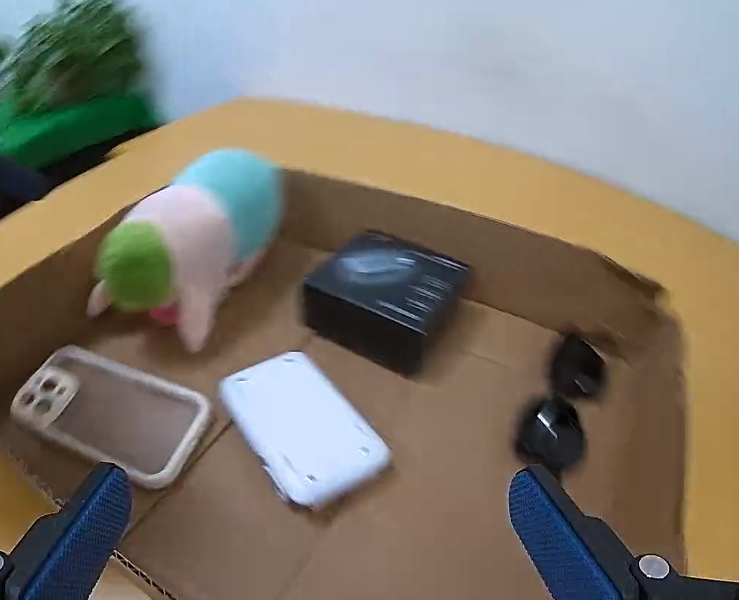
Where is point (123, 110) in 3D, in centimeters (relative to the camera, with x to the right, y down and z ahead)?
(-64.4, -52.7, 102.7)

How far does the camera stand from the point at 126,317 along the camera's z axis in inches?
13.44

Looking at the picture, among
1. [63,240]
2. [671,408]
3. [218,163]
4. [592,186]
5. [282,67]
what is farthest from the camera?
[282,67]

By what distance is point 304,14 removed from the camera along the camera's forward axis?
813mm

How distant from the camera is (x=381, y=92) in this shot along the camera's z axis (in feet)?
2.817

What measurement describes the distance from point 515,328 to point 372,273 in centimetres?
13.3

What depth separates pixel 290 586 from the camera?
196 mm

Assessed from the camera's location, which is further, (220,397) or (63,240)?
(63,240)

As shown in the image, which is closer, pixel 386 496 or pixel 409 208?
pixel 386 496

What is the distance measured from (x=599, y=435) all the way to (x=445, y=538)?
0.470ft

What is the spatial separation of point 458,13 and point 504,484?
2.559ft

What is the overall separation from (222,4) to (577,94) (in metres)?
0.782

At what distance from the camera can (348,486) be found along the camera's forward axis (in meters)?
0.236

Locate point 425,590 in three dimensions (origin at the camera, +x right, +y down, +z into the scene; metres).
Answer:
(0.033, 0.148, 0.200)

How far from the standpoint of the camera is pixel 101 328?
0.328m

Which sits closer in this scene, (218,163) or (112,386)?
(112,386)

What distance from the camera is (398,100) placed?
2.803 ft

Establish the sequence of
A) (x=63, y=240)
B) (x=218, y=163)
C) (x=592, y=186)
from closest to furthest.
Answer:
(x=218, y=163) < (x=63, y=240) < (x=592, y=186)

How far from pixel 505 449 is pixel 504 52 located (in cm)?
71.3

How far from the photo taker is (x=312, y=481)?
227mm

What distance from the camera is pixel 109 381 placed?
0.286m

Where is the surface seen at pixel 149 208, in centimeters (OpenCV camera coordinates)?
(-15.1, -6.6, 28.7)

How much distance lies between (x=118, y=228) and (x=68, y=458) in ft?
0.524
